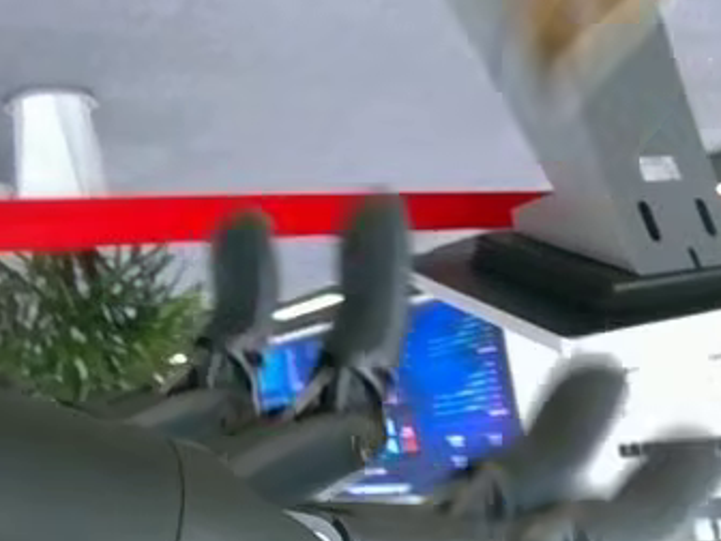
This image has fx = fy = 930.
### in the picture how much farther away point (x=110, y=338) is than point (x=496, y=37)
6.1ft.

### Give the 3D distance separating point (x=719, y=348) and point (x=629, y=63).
16.8ft.

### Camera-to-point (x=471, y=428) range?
25.0ft.

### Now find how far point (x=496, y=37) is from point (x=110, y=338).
7.1ft.

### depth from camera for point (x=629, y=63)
3.5ft.

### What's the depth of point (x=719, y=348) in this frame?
18.8ft.

